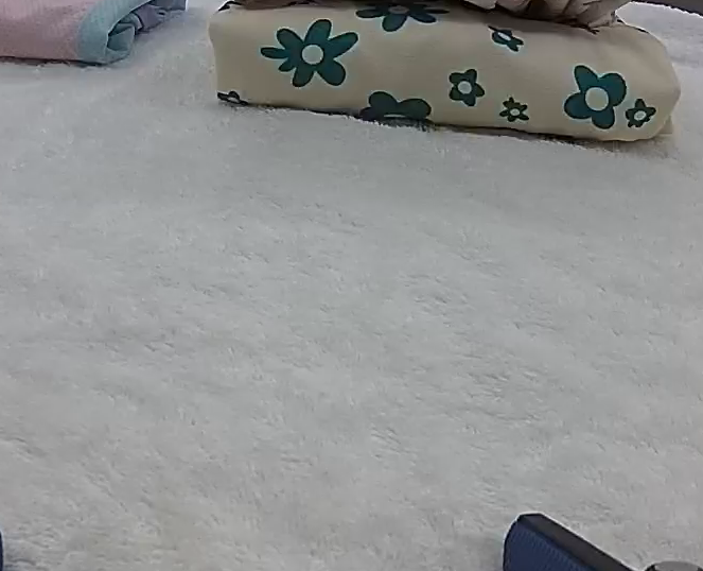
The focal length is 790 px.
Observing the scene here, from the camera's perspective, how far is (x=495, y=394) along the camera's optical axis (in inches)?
7.49

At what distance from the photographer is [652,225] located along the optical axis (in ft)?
0.875

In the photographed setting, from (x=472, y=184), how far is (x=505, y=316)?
0.253 ft

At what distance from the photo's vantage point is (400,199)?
267 millimetres

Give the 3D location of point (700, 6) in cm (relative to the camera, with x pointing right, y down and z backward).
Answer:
(31.2, -24.6, -62.2)

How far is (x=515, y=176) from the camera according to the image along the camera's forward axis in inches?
11.31

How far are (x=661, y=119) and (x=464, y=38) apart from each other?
0.292 ft

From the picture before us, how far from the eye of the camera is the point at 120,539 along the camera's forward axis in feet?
0.481

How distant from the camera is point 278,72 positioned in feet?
1.003

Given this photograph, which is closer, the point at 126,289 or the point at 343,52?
the point at 126,289

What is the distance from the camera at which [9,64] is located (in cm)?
36.9

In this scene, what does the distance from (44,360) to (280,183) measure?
0.112 metres

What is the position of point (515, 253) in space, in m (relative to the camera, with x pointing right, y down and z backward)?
(0.052, -0.010, -0.245)

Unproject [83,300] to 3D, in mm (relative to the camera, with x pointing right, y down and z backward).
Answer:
(-74, 4, -210)

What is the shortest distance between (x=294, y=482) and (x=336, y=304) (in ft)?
0.214

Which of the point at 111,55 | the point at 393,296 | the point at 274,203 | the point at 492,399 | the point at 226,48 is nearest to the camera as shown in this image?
the point at 492,399

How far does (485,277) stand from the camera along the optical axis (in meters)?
0.232

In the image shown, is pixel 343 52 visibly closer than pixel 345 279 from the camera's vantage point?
No

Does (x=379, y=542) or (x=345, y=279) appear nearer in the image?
(x=379, y=542)

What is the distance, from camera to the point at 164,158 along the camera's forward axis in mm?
283

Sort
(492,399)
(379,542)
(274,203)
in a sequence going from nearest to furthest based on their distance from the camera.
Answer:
1. (379,542)
2. (492,399)
3. (274,203)

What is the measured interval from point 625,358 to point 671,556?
66 millimetres
